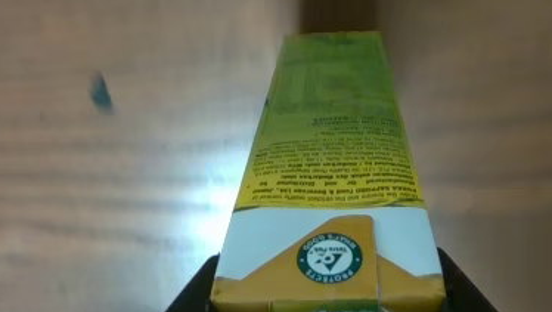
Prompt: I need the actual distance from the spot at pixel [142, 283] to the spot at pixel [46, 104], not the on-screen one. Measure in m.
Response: roughly 0.103 m

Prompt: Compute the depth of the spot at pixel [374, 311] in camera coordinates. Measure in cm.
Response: I'd say 7.3 cm.

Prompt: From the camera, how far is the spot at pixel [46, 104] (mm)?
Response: 234 mm.

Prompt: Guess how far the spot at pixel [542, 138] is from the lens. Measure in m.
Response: Roughly 0.214 m from the viewpoint.

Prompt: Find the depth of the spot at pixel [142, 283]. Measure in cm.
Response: Its depth is about 26.4 cm.

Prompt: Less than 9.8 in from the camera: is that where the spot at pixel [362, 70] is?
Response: Yes

